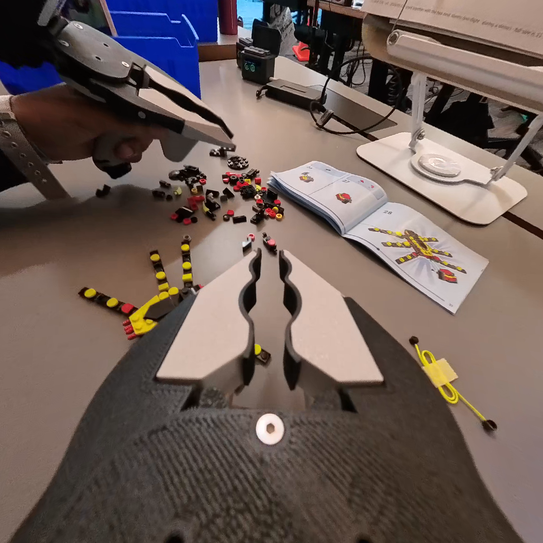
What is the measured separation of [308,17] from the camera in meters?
2.384

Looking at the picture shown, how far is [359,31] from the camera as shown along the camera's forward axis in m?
1.628

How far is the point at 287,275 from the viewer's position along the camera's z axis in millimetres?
119

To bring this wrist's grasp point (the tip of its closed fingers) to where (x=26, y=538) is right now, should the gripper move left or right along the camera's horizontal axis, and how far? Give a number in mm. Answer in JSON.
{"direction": "left", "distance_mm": 42}

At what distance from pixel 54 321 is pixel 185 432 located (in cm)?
21.2

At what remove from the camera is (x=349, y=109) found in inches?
19.79

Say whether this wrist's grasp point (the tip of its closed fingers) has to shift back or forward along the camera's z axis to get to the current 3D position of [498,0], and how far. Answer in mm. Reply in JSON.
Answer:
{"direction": "forward", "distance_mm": 55}

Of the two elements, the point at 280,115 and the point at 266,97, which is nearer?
the point at 280,115

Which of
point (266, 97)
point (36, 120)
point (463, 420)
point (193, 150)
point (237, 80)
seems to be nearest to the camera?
point (463, 420)

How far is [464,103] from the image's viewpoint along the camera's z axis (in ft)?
4.780

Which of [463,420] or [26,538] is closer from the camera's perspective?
[26,538]

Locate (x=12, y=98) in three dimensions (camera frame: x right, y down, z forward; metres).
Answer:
(-0.227, -0.151, 0.199)

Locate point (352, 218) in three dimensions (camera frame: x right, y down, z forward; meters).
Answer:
(0.098, -0.064, 0.274)

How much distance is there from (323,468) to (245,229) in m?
0.241

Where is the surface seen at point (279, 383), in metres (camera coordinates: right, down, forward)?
(0.006, 0.084, 0.171)

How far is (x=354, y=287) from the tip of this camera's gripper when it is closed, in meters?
0.115

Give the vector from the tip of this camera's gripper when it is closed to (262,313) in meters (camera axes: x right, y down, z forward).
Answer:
(-0.008, 0.052, 0.051)

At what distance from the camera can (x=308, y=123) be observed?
44.7 cm

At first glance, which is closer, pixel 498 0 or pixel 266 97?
pixel 498 0

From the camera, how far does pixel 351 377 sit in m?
0.064

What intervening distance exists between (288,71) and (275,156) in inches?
18.26

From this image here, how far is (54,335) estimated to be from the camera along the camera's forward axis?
0.181 meters

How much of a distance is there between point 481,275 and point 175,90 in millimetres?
379

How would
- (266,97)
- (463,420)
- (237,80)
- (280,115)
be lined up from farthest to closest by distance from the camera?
1. (237,80)
2. (266,97)
3. (280,115)
4. (463,420)

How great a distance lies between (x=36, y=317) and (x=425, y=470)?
26.6 centimetres

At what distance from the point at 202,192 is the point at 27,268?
7.57 inches

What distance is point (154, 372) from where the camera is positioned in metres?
0.065
